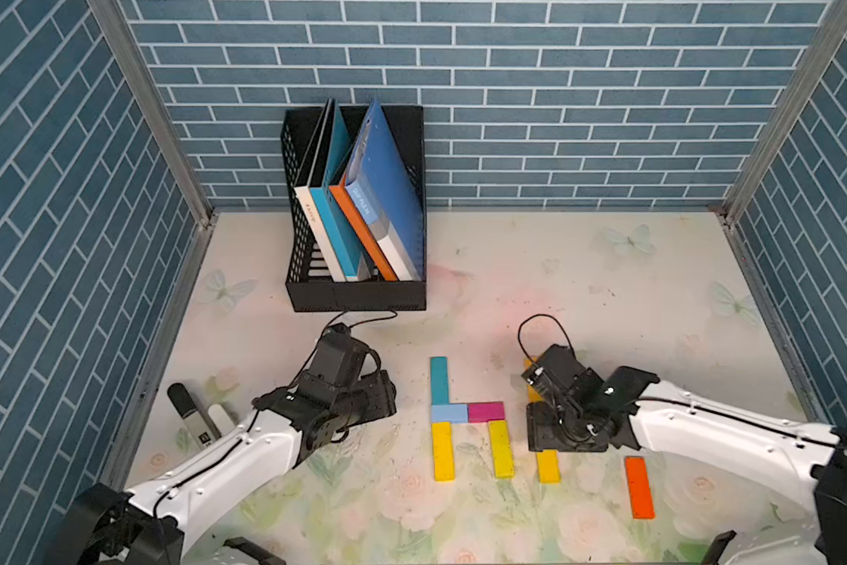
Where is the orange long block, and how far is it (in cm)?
(642, 507), 83.8 cm
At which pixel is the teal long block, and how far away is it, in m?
(440, 376), 0.981 m
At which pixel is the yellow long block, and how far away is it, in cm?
(443, 442), 89.8 cm
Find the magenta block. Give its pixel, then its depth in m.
(476, 412), 0.919 m
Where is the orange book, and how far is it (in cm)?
(362, 229), 91.5 cm
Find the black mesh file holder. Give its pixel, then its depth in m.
(311, 280), 1.119 m
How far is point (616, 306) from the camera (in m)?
1.089
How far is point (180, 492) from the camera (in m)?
0.471
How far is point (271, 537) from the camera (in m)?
0.814
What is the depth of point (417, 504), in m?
0.848
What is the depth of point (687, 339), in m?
1.034
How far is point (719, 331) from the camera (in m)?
1.053
